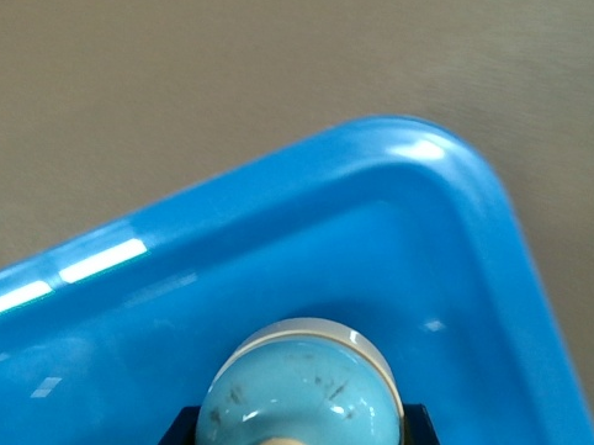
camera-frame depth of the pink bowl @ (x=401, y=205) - not in this picture
